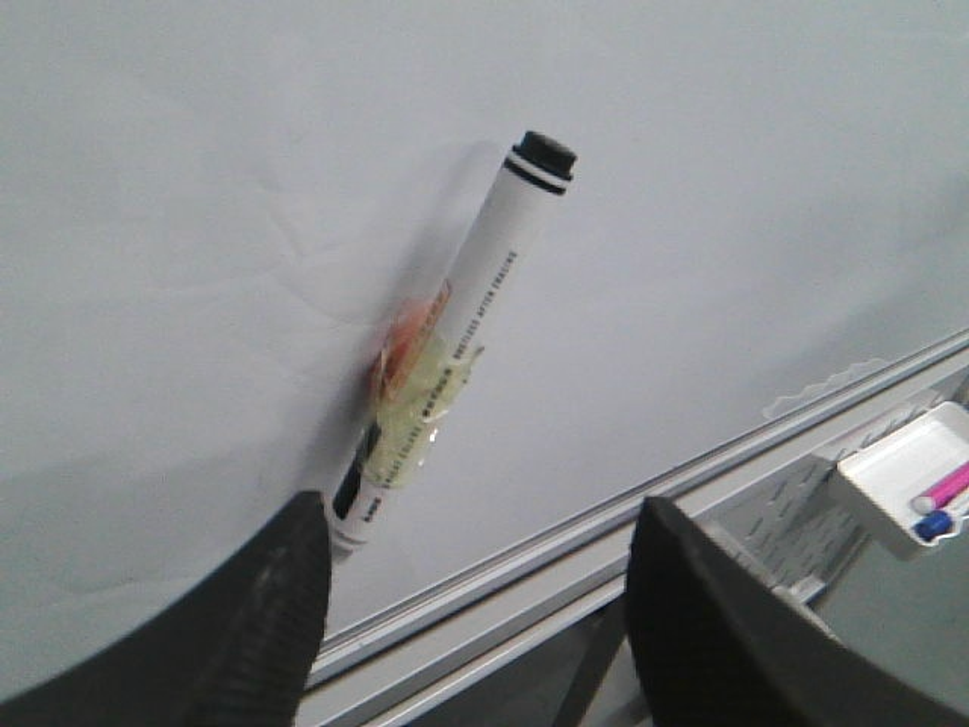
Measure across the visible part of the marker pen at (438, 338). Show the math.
Actual size: about 2.3 cm
Edges: (399, 317), (474, 357)
Size in pixels = sqrt((474 - 399)^2 + (357 - 317)^2) = 85 px
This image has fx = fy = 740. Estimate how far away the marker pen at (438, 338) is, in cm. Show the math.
Distance from the camera = focal length * actual size / size in pixels = 740 * 2.3 / 85 = 20.0 cm
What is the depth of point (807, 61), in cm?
23.3
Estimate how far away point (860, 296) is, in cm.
39.3
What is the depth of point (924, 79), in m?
0.288
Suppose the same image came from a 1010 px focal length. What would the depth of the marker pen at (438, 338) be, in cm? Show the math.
Distance from the camera = focal length * actual size / size in pixels = 1010 * 2.3 / 85 = 27.3 cm
